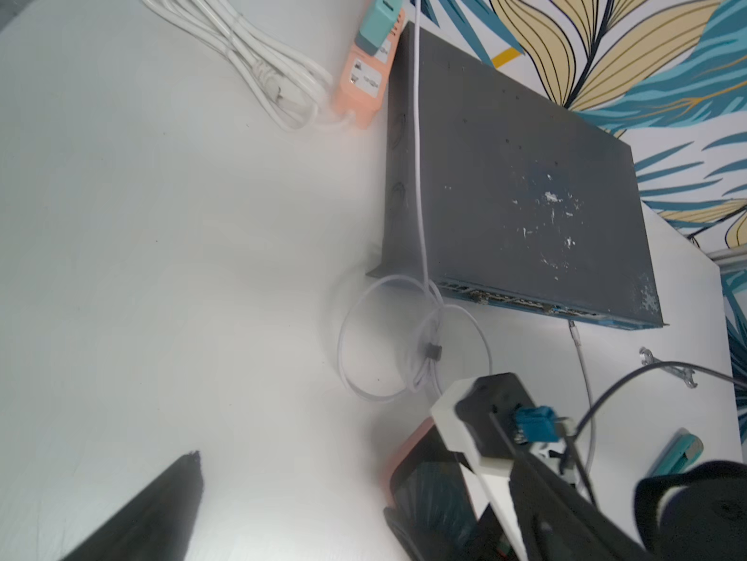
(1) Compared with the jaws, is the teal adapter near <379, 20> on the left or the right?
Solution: right
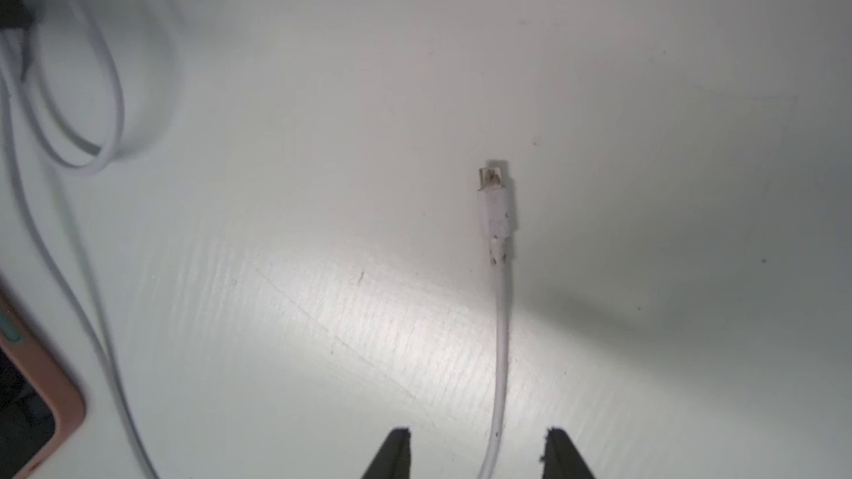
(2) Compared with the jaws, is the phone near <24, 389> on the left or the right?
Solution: left
